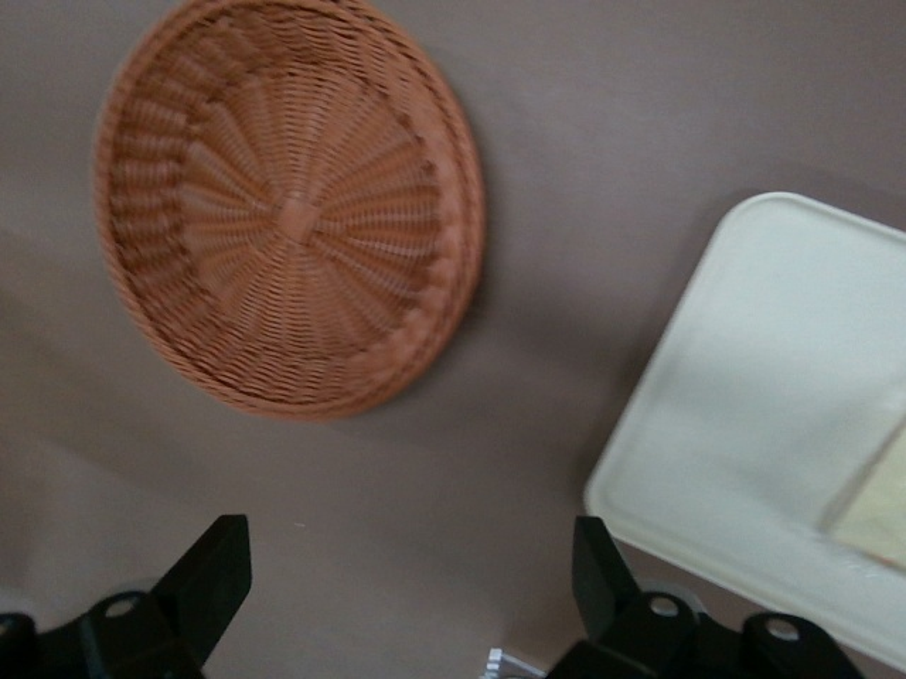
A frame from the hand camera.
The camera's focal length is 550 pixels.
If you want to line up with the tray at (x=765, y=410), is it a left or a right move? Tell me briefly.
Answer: That's right.
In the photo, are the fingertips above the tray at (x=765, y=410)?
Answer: No.
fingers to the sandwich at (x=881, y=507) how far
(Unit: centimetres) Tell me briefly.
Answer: That's about 37.3 centimetres.
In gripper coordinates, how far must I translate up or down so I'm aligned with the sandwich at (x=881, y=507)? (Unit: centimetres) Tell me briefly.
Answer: Go 9.1 centimetres down.
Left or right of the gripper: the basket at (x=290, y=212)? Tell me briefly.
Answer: Pretty sure it's left.
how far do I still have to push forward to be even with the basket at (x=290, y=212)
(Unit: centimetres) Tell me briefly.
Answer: Around 27.7 centimetres to go.
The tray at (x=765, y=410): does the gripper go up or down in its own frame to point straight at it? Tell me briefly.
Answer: Shift down.
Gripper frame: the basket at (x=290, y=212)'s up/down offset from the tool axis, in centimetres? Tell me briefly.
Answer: Shift 11.0 centimetres up to line up.
